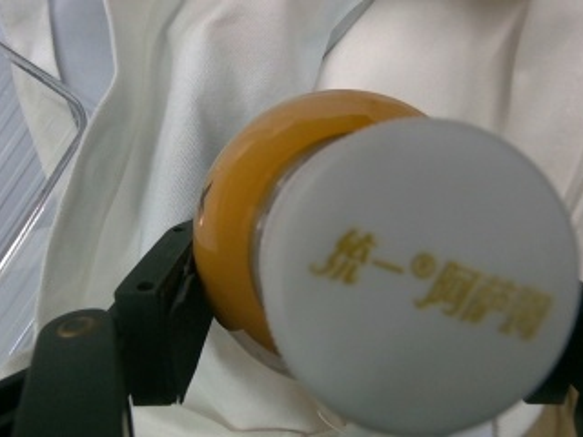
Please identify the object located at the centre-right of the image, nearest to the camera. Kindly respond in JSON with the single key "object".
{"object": "bottle with a white cap"}
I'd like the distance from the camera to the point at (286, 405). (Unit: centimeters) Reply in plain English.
I'd say 17.6 centimeters.
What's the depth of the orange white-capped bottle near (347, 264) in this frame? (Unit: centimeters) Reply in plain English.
4.9 centimeters, roughly.
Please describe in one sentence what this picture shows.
A black gripper holds an orange bottle whose white cap bears gold Chinese lettering, seen from above against pale, folded fabric, with a clear, transparent edge visible at the left.
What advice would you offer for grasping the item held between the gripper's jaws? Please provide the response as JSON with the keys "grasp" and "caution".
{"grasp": "Hold the body firmly from opposite sides, below the cap.", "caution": "Keep it upright where possible and avoid squeezing hard or twisting the cap, in case it contains liquid."}
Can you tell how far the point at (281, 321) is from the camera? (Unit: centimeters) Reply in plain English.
Roughly 4.9 centimeters from the viewpoint.
